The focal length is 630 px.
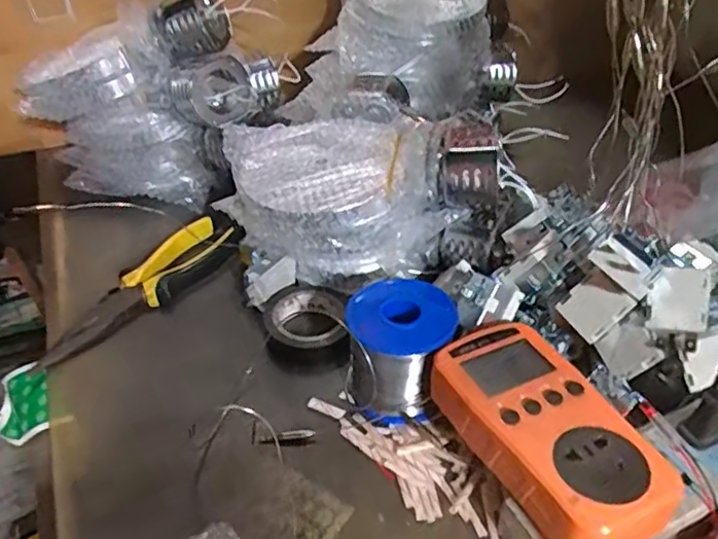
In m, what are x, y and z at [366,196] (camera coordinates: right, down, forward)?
(0.005, -0.048, 0.414)

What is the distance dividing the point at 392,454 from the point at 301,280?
16.5 cm

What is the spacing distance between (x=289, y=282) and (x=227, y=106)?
0.18m

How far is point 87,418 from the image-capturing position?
1.290 feet

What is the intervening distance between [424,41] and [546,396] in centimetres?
35.2

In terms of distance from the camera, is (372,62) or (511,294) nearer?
(511,294)

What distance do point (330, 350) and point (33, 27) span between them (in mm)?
438

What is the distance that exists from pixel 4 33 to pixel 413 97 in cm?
39.7

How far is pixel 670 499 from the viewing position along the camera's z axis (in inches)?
10.97

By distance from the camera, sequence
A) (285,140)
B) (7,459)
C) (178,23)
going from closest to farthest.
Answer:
(285,140) → (178,23) → (7,459)

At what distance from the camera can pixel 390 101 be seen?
20.45 inches

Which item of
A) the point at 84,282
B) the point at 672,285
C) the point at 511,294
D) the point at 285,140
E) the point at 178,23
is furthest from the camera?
the point at 84,282

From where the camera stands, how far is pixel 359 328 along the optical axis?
37.0 centimetres

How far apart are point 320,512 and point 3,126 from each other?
20.07 inches

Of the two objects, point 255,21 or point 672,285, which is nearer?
point 672,285

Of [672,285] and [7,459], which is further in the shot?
[7,459]

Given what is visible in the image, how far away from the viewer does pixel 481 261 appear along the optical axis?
1.433ft

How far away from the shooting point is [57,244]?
0.59 metres

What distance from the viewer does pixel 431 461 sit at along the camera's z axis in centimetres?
36.7

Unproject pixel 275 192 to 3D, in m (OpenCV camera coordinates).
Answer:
(-0.057, -0.052, 0.429)

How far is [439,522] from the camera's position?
340 mm

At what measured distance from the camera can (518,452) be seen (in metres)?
0.30

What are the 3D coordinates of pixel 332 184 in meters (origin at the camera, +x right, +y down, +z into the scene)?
(-0.018, -0.058, 0.430)
